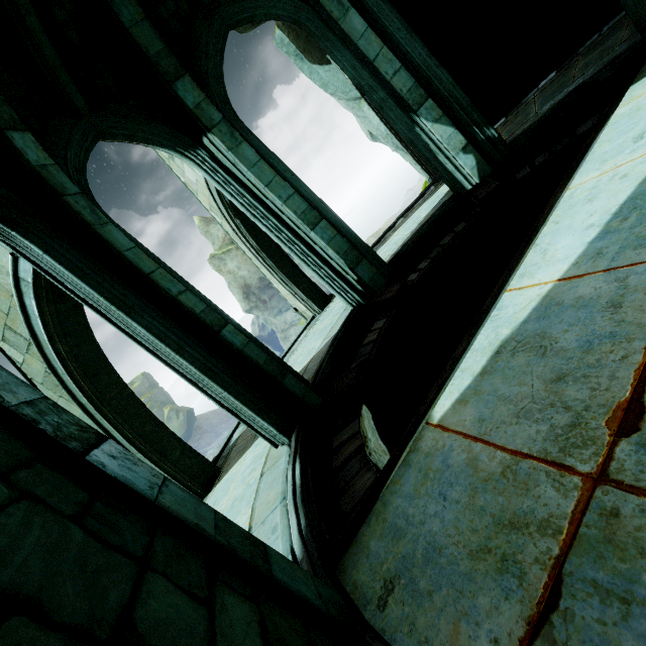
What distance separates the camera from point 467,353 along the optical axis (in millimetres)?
3119

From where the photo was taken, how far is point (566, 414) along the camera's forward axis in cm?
196

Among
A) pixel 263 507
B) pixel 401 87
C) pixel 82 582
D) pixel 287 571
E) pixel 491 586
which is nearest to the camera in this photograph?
pixel 82 582

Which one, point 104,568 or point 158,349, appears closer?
point 104,568

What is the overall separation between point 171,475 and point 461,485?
19.3 ft

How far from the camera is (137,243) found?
16.8 ft

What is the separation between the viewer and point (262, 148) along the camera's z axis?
6.68 m

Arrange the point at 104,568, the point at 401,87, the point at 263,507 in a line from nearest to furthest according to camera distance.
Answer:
the point at 104,568 < the point at 263,507 < the point at 401,87

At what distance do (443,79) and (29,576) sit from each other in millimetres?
8306

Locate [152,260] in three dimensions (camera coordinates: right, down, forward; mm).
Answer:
(-2470, -902, 4691)

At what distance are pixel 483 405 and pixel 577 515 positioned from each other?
988 millimetres

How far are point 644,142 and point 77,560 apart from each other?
5272mm

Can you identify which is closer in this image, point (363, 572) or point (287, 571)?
point (287, 571)

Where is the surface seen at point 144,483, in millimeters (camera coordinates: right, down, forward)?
(-951, 859, 1724)

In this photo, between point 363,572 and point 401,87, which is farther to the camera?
point 401,87

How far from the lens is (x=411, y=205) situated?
10852 millimetres

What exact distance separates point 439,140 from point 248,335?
18.2 ft

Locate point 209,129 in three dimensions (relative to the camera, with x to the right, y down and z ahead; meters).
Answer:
(-2.12, -3.61, 6.03)

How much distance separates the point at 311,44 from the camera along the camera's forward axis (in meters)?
8.85

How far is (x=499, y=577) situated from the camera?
165 cm

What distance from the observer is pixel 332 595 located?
2.15 m

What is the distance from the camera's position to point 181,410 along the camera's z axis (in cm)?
6519

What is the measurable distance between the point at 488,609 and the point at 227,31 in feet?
29.3
